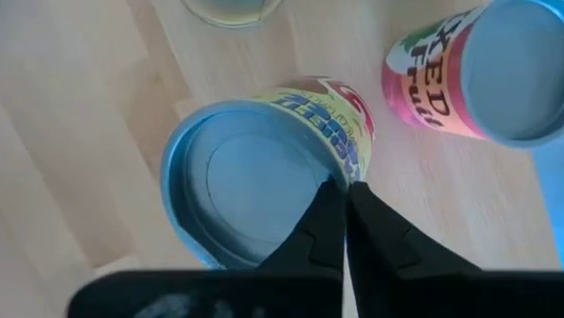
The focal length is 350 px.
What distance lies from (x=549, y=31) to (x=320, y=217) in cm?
13.7

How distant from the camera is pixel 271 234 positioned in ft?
0.419

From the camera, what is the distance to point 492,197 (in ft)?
0.758

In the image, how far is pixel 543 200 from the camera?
0.235m

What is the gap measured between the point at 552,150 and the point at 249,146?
5.302 feet

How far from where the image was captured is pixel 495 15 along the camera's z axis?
132 millimetres

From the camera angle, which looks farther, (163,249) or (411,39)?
(163,249)

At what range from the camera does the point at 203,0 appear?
15.1 centimetres

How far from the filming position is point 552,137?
0.138 meters

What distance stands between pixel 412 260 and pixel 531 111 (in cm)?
12.2

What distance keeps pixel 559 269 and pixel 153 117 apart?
0.366m

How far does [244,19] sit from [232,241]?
0.115m

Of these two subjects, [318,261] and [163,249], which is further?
[163,249]

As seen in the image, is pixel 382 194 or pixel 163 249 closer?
pixel 382 194

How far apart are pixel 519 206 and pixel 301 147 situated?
0.681ft

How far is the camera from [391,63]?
198mm

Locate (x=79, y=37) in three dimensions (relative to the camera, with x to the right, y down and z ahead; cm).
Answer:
(-18.7, -11.2, 32.3)

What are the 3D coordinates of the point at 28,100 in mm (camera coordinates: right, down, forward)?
(-234, -54, 329)

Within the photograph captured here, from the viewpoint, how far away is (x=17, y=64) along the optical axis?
12.69 inches

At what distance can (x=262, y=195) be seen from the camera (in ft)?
0.408

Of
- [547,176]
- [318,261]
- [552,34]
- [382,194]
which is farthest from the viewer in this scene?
[547,176]

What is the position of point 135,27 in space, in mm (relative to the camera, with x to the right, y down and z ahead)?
(-137, -124, 326)

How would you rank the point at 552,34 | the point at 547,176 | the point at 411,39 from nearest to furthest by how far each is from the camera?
the point at 552,34
the point at 411,39
the point at 547,176
